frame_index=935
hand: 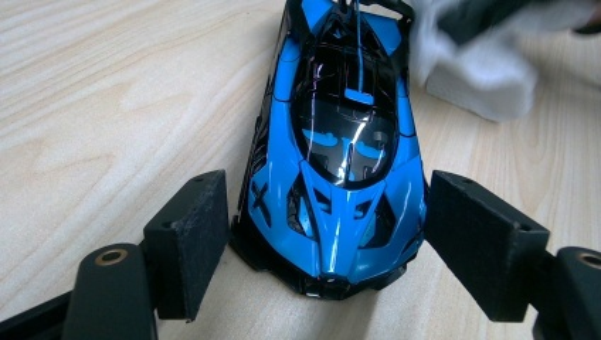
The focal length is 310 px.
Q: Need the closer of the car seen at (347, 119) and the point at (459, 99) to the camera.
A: the car seen at (347, 119)
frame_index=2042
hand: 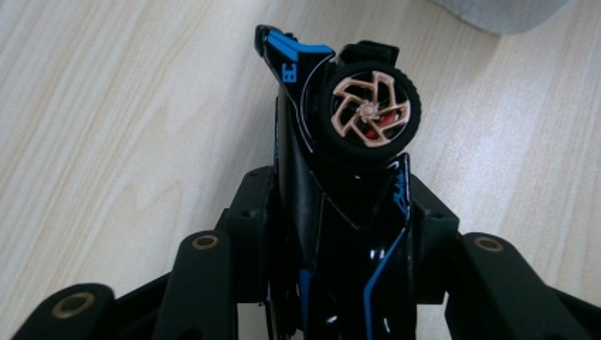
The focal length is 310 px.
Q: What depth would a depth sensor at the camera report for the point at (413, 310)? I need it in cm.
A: 6.7 cm
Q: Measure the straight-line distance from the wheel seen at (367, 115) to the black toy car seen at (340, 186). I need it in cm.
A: 1.7 cm
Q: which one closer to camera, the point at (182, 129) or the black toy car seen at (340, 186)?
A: the black toy car seen at (340, 186)
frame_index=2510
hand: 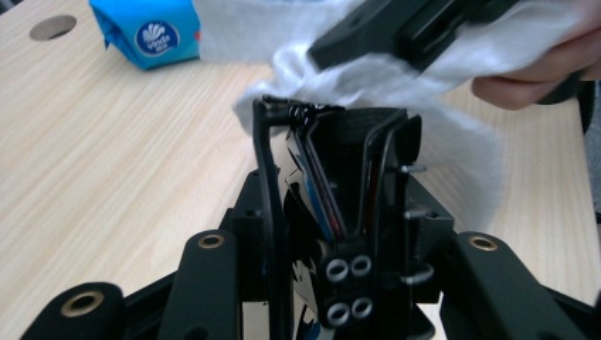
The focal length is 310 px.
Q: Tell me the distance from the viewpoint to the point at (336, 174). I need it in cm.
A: 7.2 cm
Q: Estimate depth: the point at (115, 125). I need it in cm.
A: 25.4 cm
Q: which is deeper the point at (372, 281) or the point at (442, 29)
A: the point at (442, 29)
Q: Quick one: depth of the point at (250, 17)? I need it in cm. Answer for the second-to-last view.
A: 14.3 cm
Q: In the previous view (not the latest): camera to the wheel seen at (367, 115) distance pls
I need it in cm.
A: 6.9 cm
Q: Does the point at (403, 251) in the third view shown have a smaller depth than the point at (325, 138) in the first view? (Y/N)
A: Y
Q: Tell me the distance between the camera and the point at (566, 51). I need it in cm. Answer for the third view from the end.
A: 26.9 cm
